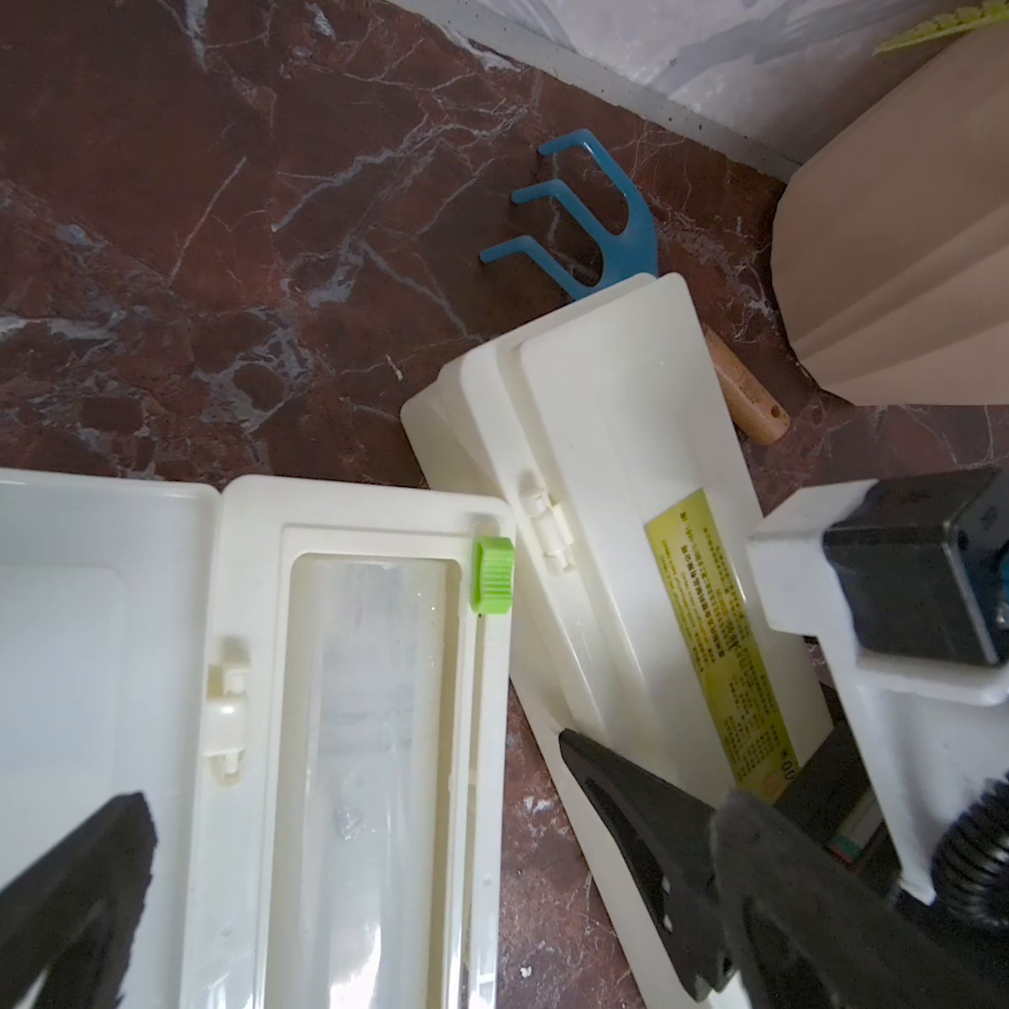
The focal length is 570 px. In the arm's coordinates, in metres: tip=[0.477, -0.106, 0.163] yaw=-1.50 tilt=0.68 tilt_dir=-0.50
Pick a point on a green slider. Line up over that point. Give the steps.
Green slider: pixel (491, 573)
Going straight down, the gripper lands at: (324, 708)
Offset right in the picture ~ 0.047 m
Offset up in the picture ~ 0.037 m
Picture right, in the arm's axes = (cos(yaw), sin(yaw)) = (cos(-1.50), sin(-1.50)) = (0.071, -0.997)
Picture up, in the arm's axes = (-sin(yaw), cos(yaw)) = (0.997, 0.071)
Move = offset right * picture right + offset up * picture up = 0.047 * (0.071, -0.997) + 0.037 * (0.997, 0.071) = (0.040, -0.044) m
Target = tip + move = (0.477, -0.106) + (0.040, -0.044) = (0.517, -0.150) m
Distance to move = sqrt(0.040**2 + (-0.044)**2) = 0.059 m
Lined up already (within 0.02 m)? 0.059 >= 0.02, so no
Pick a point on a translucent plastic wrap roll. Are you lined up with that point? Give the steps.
Translucent plastic wrap roll: pixel (377, 699)
Going straight down, the gripper lands at: (324, 708)
Offset right in the picture ~ 0.016 m
Offset up in the picture ~ 0.001 m
Picture right, in the arm's axes = (cos(yaw), sin(yaw)) = (cos(-1.50), sin(-1.50)) = (0.071, -0.997)
Picture up, in the arm's axes = (-sin(yaw), cos(yaw)) = (0.997, 0.071)
Move = offset right * picture right + offset up * picture up = 0.016 * (0.071, -0.997) + 0.001 * (0.997, 0.071) = (0.002, -0.016) m
Target = tip + move = (0.477, -0.106) + (0.002, -0.016) = (0.479, -0.122) m
Distance to move = sqrt(0.002**2 + (-0.016)**2) = 0.016 m
Lined up (within 0.02 m)? 0.016 < 0.02, so yes
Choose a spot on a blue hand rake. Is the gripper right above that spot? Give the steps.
Blue hand rake: pixel (630, 253)
Going straight down, the gripper lands at: (324, 708)
Offset right in the picture ~ 0.160 m
Offset up in the picture ~ 0.182 m
Picture right, in the arm's axes = (cos(yaw), sin(yaw)) = (cos(-1.50), sin(-1.50)) = (0.071, -0.997)
Picture up, in the arm's axes = (-sin(yaw), cos(yaw)) = (0.997, 0.071)
Move = offset right * picture right + offset up * picture up = 0.160 * (0.071, -0.997) + 0.182 * (0.997, 0.071) = (0.193, -0.147) m
Target = tip + move = (0.477, -0.106) + (0.193, -0.147) = (0.670, -0.253) m
Distance to move = sqrt(0.193**2 + (-0.147)**2) = 0.243 m
Lined up (within 0.02 m)? 0.243 >= 0.02, so no
